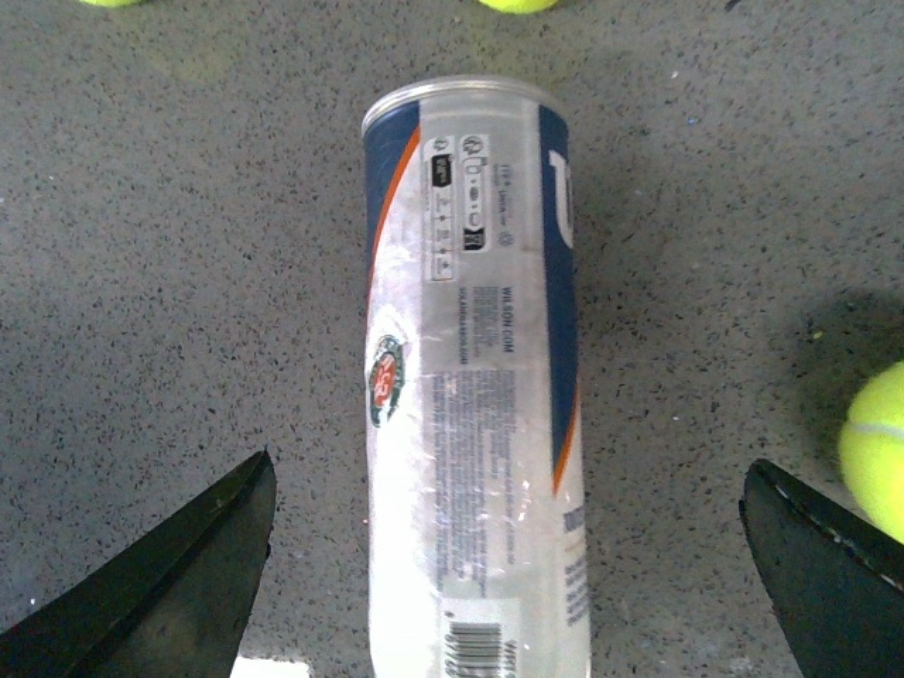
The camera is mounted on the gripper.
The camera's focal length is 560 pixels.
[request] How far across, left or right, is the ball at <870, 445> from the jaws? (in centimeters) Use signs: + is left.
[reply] -12.2
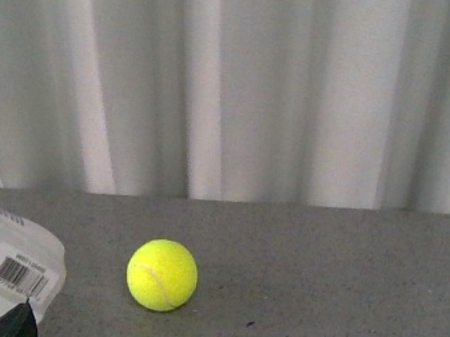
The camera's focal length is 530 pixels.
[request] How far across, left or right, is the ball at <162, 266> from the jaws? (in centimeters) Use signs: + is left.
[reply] 5.0
